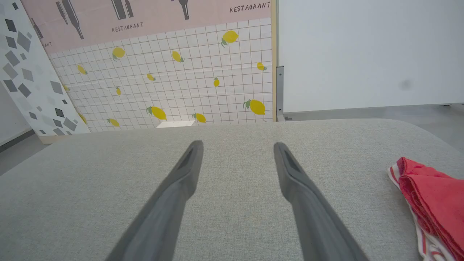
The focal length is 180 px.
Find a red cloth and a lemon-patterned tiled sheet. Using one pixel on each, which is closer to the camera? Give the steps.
Red cloth: at (432, 191), depth ≈ 20.1 cm
Lemon-patterned tiled sheet: at (189, 74), depth ≈ 94.4 cm
Comparison: 20.1 < 94.4
Closer to the camera: red cloth
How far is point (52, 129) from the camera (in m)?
1.291
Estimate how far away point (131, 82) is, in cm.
100.5
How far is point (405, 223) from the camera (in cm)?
20.9
